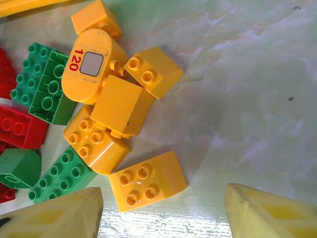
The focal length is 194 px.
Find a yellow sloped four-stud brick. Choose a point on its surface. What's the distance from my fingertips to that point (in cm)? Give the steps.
Where the fingertips would meet: at (163, 194), depth: about 9.3 cm
Yellow sloped four-stud brick: at (147, 181), depth: about 14.7 cm
Forward = object depth - fingertip depth = 14.7 - 9.3 = 5.4 cm
Right of the fingertips: about -1.1 cm
Down from the fingertips: about 1.1 cm
Total distance = sqrt(forward^2 + right^2 + down^2) = sqrt(5.4^2 + (-1.1)^2 + 1.1^2) = 5.6 cm
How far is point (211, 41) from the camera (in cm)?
16.4
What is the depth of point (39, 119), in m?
0.186
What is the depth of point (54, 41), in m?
0.212
